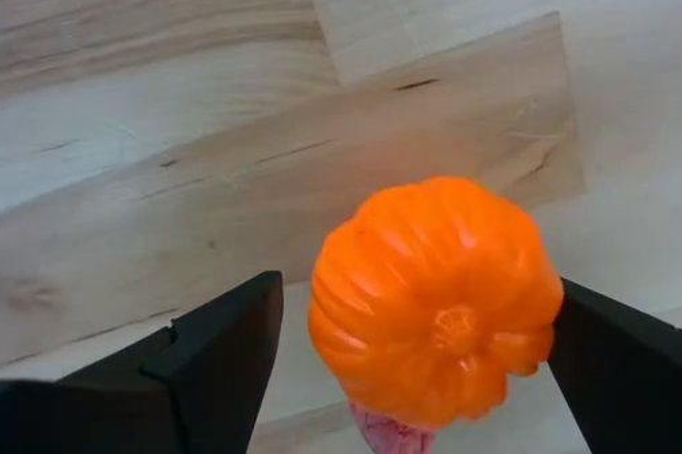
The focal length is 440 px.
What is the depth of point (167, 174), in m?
0.105
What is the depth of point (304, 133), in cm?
10.1
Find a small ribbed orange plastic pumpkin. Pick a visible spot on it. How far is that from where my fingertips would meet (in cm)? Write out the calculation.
Where the fingertips would meet: at (410, 290), depth ≈ 11.0 cm
Small ribbed orange plastic pumpkin: at (436, 299), depth ≈ 8.1 cm
Forward = object depth − fingertip depth = 8.1 − 11.0 = -2.9 cm
Right of the fingertips ≈ 0.2 cm
Down from the fingertips ≈ -0.3 cm
Total distance = √(forward² + right² + down²) = √((-2.9)² + 0.2² + (-0.3)²) = 2.9 cm
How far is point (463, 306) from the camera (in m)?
0.083
